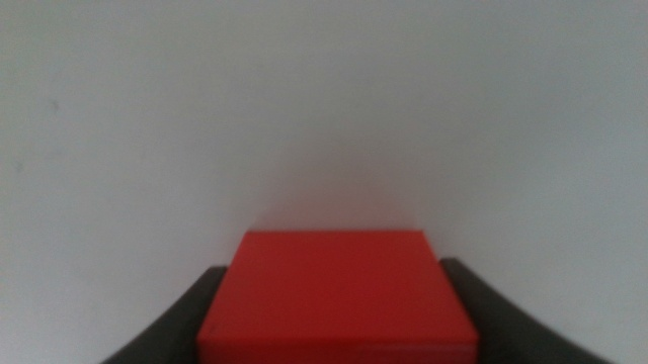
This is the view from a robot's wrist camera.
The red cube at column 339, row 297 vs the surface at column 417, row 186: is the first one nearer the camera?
yes
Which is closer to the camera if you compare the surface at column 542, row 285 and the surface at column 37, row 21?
surface at column 37, row 21
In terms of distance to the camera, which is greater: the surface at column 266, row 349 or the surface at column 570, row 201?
surface at column 570, row 201
